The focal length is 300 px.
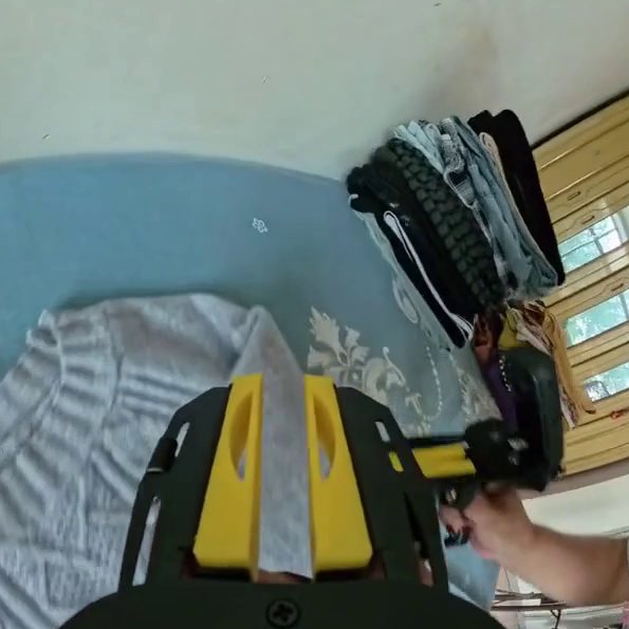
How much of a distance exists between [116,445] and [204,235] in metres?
0.298

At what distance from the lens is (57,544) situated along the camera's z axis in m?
0.119

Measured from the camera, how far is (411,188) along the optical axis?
726mm

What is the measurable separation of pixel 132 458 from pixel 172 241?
0.878 ft

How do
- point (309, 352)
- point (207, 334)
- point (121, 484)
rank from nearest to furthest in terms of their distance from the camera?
1. point (121, 484)
2. point (207, 334)
3. point (309, 352)

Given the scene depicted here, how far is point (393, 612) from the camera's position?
3.6 centimetres

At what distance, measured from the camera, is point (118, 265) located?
28.8 cm

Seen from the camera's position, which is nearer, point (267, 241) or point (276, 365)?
point (276, 365)

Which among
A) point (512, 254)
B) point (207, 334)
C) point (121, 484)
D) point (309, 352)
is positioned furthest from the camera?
point (512, 254)

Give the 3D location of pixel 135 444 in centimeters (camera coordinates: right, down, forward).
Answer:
(-15.2, 10.3, 20.4)

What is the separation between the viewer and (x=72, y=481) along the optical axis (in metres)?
0.153

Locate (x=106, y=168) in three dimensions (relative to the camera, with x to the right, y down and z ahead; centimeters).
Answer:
(-28.1, -22.7, 34.2)

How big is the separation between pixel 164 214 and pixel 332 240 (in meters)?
0.368

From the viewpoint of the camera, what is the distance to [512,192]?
2.081 feet

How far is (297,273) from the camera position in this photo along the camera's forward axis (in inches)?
19.77

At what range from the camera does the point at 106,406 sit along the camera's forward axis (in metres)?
0.201

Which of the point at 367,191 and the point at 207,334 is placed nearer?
the point at 207,334

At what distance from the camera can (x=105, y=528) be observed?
152 millimetres

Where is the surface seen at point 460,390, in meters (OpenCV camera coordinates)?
(0.432, 0.201, 0.799)

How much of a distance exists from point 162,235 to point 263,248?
16.4 cm

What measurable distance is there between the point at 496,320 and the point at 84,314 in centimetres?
135.6

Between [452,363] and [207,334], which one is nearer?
[207,334]

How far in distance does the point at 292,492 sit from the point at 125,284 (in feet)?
0.952
